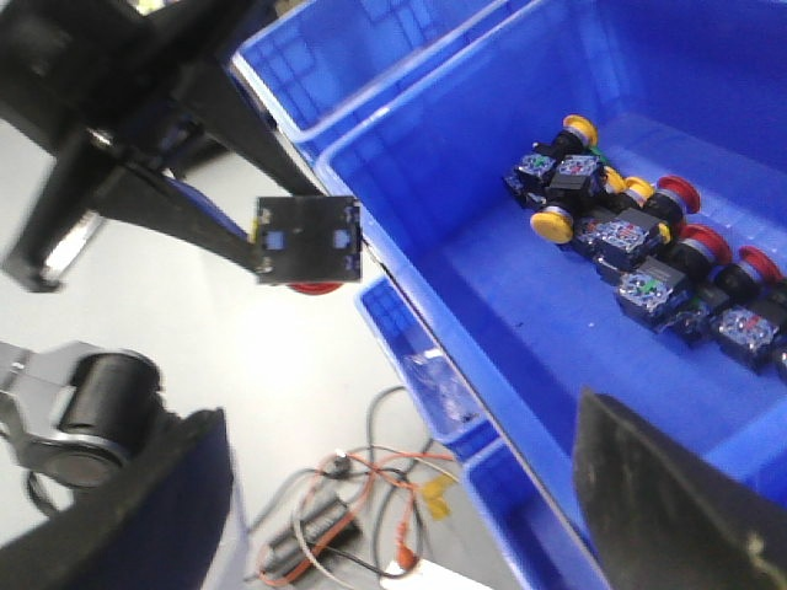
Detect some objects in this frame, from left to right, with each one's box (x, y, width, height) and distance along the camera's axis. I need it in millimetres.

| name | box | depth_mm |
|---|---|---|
| blue plastic bin | [234, 0, 295, 161] | 968 |
| blue plastic bin | [317, 0, 470, 529] | 530 |

